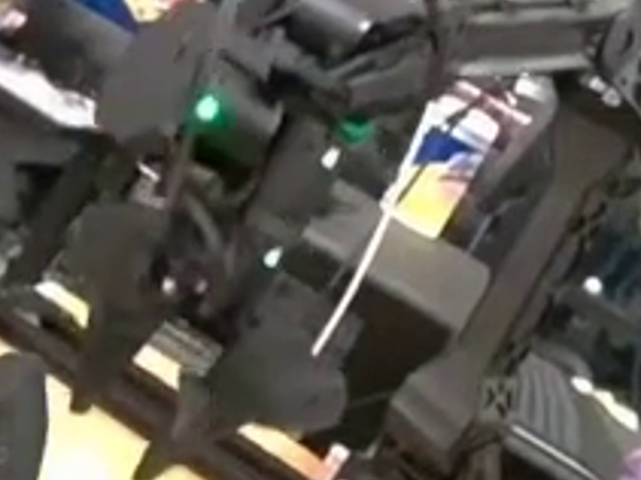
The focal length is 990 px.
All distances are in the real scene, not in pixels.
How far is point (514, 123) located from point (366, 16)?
937 mm

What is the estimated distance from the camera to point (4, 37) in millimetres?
2175

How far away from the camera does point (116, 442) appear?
72.5cm

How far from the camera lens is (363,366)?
107.5 centimetres

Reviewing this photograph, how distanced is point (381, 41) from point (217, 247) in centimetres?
13.0

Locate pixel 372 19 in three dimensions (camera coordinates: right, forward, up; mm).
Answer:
(25, 486, 109)

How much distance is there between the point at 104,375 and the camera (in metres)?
0.543

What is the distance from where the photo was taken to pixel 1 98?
1999 mm

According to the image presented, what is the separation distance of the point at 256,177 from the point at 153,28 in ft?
0.287

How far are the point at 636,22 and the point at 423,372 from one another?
0.933 feet

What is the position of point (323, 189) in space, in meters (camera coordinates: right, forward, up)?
(0.001, 0.503, 0.026)

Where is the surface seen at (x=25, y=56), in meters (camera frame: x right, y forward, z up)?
(-0.665, 2.169, 0.413)

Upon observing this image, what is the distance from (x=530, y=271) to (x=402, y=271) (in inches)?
18.22

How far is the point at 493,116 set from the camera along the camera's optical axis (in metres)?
1.398

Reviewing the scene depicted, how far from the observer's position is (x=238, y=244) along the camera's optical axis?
1.587ft

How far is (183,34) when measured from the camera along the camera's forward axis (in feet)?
1.501

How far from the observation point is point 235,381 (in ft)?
1.522

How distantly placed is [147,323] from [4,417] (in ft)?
1.460
